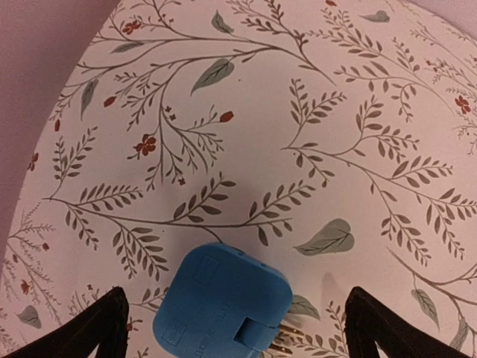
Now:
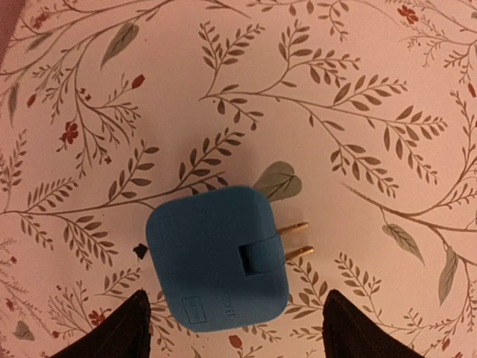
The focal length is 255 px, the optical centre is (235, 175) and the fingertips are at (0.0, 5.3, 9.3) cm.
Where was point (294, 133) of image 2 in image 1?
[357, 196]
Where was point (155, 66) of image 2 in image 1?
[245, 107]
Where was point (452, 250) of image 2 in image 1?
[464, 321]
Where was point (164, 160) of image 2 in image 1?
[238, 196]
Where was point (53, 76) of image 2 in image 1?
[138, 85]
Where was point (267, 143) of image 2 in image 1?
[333, 201]
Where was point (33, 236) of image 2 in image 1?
[77, 230]
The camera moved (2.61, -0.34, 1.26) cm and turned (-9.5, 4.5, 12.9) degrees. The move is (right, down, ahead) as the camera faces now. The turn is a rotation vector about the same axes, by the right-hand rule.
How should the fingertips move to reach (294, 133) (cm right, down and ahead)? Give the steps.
Match in image 1: (357, 196)
Lens distortion: too large to triangulate
Estimated depth ~ 11.9 cm
Right of the camera = (x - centre x) * depth / focal length = (294 - 235) * 11.9 / 255 = 2.8 cm
Down from the camera = (y - centre y) * depth / focal length = (133 - 175) * 11.9 / 255 = -2.0 cm
Offset = (right, down, depth) - fingertips = (2.8, -2.0, 11.9) - (0.0, 5.3, 9.3) = (2.8, -7.3, 2.6) cm
Between the fingers? no
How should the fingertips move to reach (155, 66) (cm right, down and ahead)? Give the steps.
Match in image 1: (245, 107)
Lens distortion: too large to triangulate
Estimated depth ~ 12.3 cm
Right of the camera ~ -4.3 cm
Down from the camera ~ -5.8 cm
Offset = (right, down, depth) - fingertips = (-4.3, -5.8, 12.3) - (0.0, 5.3, 9.3) = (-4.3, -11.1, 3.0) cm
Between the fingers? no
